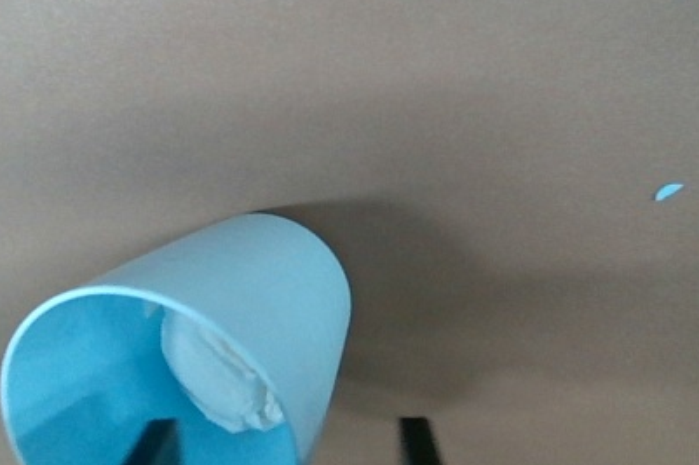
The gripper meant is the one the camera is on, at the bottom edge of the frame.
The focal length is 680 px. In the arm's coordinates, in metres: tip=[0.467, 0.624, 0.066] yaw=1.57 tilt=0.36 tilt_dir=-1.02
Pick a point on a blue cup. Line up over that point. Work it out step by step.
Blue cup: pixel (237, 307)
Going straight down, the gripper lands at: (356, 330)
Offset right in the image: about -0.008 m
Offset up in the image: about 0.040 m
Image right, in the arm's axes = (cos(yaw), sin(yaw)) = (cos(1.57), sin(1.57)) = (0.001, 1.000)
Image up, in the arm's axes = (-sin(yaw), cos(yaw)) = (-1.000, 0.001)
Move = offset right * image right + offset up * image up = -0.008 * (0.001, 1.000) + 0.040 * (-1.000, 0.001) = (-0.040, -0.008) m
Goal = tip + move = (0.467, 0.624) + (-0.040, -0.008) = (0.427, 0.616) m
Length of the move = sqrt((-0.040)^2 + (-0.008)^2) = 0.041 m
Lined up to begin with (within 0.02 m)? 0.041 >= 0.02, so no
